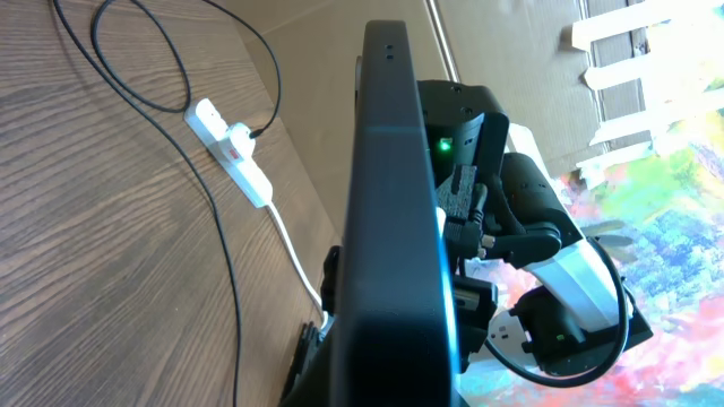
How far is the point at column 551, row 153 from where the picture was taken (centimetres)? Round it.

Close to 93 centimetres.

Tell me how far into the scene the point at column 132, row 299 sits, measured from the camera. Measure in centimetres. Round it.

It's about 37 centimetres away.

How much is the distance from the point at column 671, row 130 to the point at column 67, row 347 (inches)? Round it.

About 48 inches apart.

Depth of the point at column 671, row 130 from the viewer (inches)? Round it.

I'd estimate 35 inches.

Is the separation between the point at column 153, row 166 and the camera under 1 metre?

yes

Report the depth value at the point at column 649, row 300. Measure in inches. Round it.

Roughly 44 inches.

